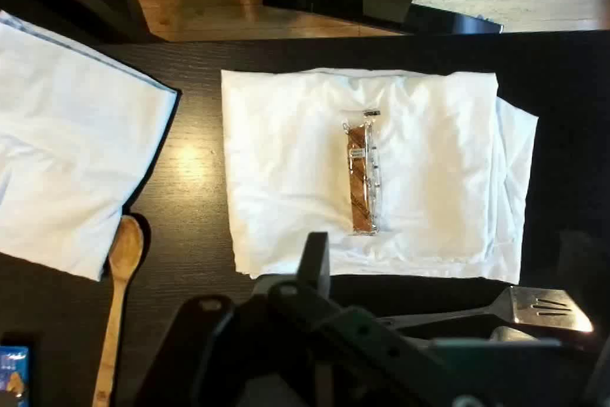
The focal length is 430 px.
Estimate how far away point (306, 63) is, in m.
0.531
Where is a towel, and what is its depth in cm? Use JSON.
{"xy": [78, 111], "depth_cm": 51.9}
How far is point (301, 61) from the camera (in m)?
0.531
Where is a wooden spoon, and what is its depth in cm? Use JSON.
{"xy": [125, 252], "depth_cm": 56.5}
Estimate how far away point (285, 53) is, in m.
0.529
